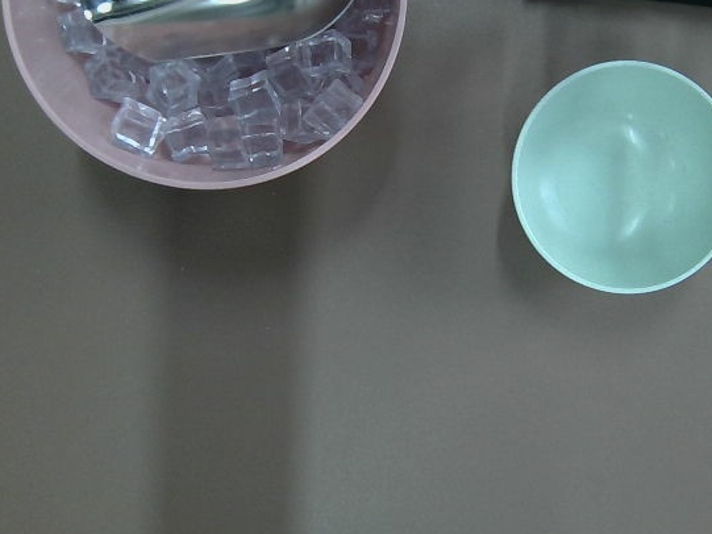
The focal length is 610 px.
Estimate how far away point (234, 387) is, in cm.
39.6
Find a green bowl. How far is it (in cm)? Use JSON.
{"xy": [628, 176], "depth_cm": 40.2}
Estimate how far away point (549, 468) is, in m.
0.405
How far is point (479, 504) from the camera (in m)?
0.403
